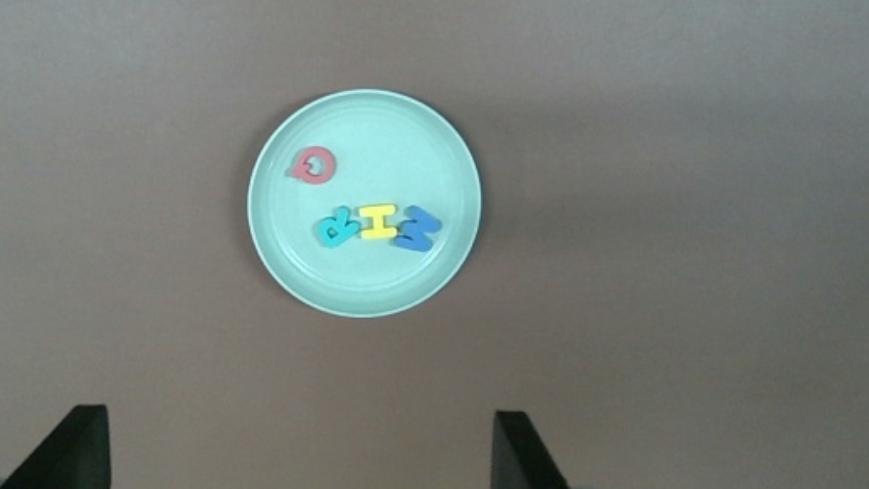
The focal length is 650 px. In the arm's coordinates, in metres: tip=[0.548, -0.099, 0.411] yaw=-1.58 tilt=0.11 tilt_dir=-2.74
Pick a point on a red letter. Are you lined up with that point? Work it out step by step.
Red letter: pixel (316, 167)
Where the gripper would land: (310, 181)
Gap right in the picture ≈ 0.006 m
Gap up in the picture ≈ 0.012 m
Picture right, in the arm's axes = (cos(yaw), sin(yaw)) = (cos(-1.58), sin(-1.58)) = (-0.009, -1.000)
Picture up, in the arm's axes = (-sin(yaw), cos(yaw)) = (1.000, -0.009)
Move = gap right × picture right + gap up × picture up = 0.006 × (-0.009, -1.000) + 0.012 × (1.000, -0.009) = (0.012, -0.006) m
Target = tip + move = (0.548, -0.099) + (0.012, -0.006) = (0.560, -0.105) m
Length of the move = √(0.012² + (-0.006)²) = 0.013 m
Lined up (within 0.02 m)? 0.013 < 0.02, so yes
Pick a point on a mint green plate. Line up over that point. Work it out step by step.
Mint green plate: pixel (380, 131)
Where the gripper would land: (310, 181)
Gap right in the picture ≈ 0.062 m
Gap up in the picture ≈ 0.042 m
Picture right, in the arm's axes = (cos(yaw), sin(yaw)) = (cos(-1.58), sin(-1.58)) = (-0.009, -1.000)
Picture up, in the arm's axes = (-sin(yaw), cos(yaw)) = (1.000, -0.009)
Move = gap right × picture right + gap up × picture up = 0.062 × (-0.009, -1.000) + 0.042 × (1.000, -0.009) = (0.041, -0.062) m
Target = tip + move = (0.548, -0.099) + (0.041, -0.062) = (0.589, -0.161) m
Length of the move = √(0.041² + (-0.062)²) = 0.074 m
Already lined up (within 0.02 m)? 0.074 ≥ 0.02, so no
